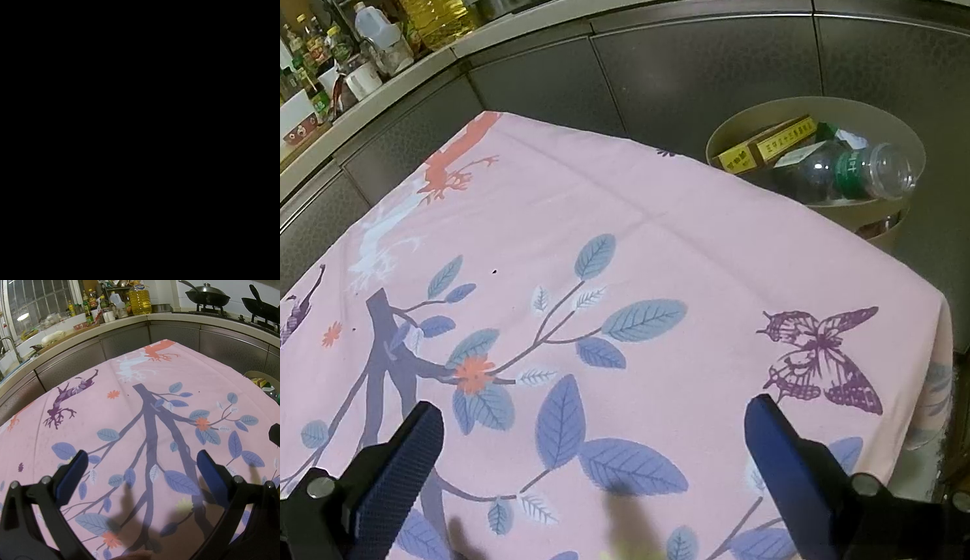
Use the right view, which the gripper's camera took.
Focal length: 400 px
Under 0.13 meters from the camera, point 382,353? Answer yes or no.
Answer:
no
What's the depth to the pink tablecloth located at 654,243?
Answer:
about 26.4 centimeters
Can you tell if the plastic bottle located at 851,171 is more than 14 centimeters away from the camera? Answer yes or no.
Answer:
yes
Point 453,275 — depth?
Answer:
about 30.8 centimeters
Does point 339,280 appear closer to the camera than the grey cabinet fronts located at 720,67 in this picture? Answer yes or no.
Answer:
yes
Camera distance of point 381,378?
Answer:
about 25.5 centimeters
